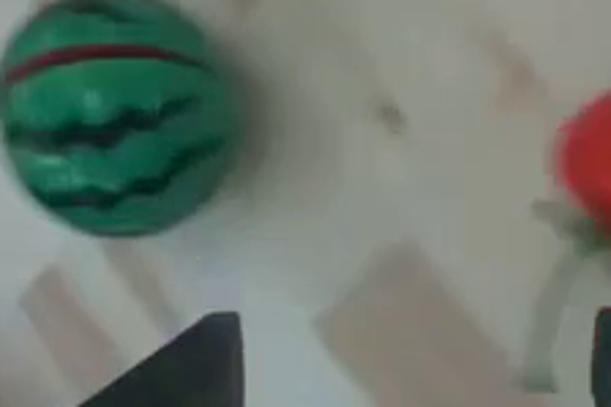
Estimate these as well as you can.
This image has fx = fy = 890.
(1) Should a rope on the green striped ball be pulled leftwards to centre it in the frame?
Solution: No
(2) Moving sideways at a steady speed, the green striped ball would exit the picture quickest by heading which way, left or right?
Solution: Left
